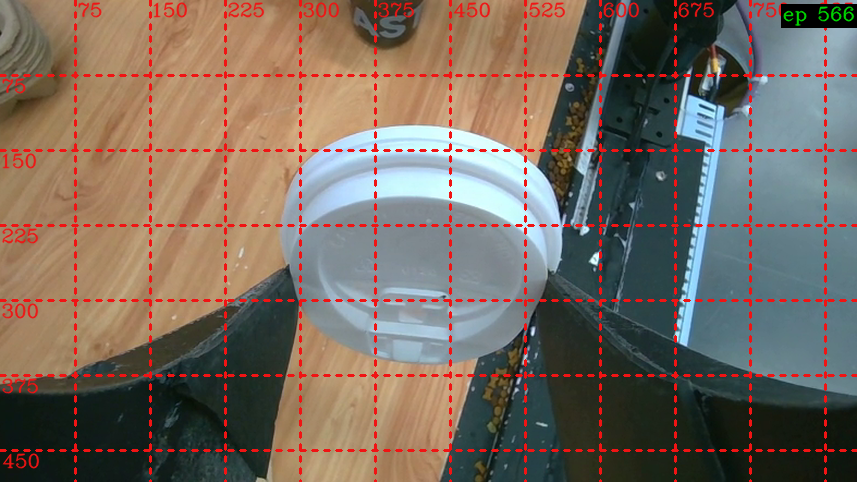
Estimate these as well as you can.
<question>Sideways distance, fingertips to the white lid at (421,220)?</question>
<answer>The left-right offset of the white lid at (421,220) with respect to the end effector is 0.1 cm to the right.</answer>
